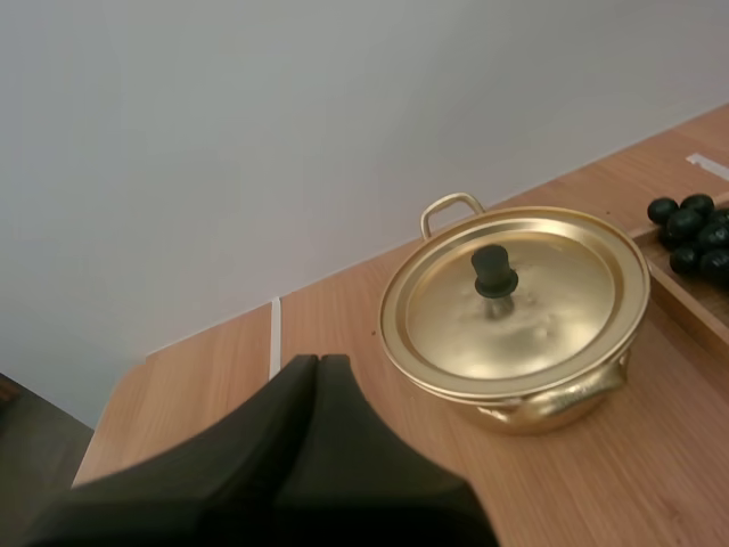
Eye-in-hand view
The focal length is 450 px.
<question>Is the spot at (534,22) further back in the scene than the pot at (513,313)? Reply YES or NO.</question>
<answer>YES</answer>
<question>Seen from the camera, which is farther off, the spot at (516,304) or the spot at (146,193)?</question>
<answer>The spot at (146,193)</answer>
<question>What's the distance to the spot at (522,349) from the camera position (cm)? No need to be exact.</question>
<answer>Approx. 25 centimeters</answer>
